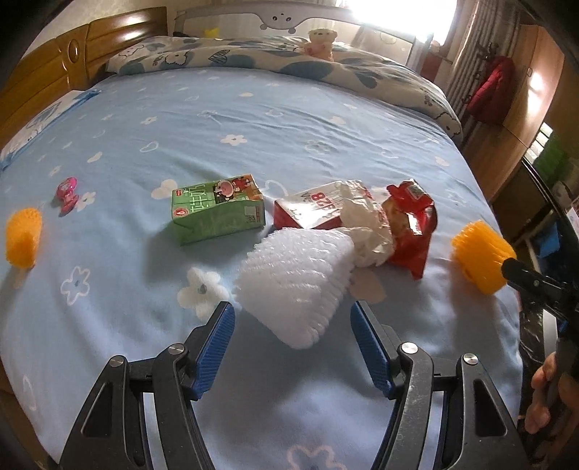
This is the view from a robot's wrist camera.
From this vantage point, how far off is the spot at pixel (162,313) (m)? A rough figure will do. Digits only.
0.15
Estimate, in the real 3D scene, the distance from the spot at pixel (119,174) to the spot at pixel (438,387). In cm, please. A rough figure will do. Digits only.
41
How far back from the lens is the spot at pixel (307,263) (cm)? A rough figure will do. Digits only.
13
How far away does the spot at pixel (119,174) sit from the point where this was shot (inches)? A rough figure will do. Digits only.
10
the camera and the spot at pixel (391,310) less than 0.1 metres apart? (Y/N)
N
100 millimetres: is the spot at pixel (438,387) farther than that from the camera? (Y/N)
N
